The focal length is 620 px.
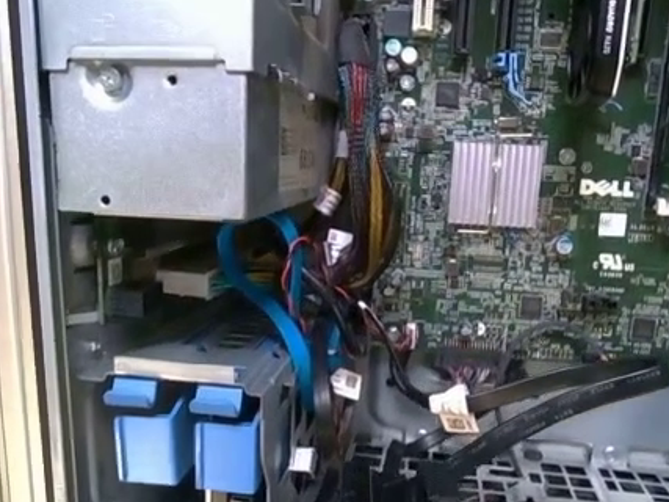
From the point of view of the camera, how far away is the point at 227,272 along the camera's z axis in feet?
0.88

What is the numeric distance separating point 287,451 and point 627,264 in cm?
19.4

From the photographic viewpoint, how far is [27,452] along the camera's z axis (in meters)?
0.41

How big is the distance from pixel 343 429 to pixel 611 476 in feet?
0.51

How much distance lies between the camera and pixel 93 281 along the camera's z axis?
0.23m

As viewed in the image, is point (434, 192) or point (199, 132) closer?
point (199, 132)

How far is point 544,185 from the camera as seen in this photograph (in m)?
0.31

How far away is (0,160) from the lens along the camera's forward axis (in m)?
0.38

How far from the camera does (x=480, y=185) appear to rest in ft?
1.02

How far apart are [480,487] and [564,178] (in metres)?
0.16

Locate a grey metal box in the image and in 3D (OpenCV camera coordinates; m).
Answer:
(187,101), at (-0.043, -0.044, 0.187)

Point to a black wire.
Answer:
(552, 410)

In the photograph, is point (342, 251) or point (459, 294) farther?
point (459, 294)

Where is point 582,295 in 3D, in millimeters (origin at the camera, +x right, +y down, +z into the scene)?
(129, 23, 317)

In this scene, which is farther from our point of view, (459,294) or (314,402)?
(459,294)

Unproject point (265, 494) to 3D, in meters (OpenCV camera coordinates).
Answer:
(-0.026, 0.091, 0.226)

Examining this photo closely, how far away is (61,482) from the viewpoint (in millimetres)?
209

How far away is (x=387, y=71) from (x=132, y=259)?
15.7 centimetres

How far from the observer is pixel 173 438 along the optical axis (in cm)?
21.7
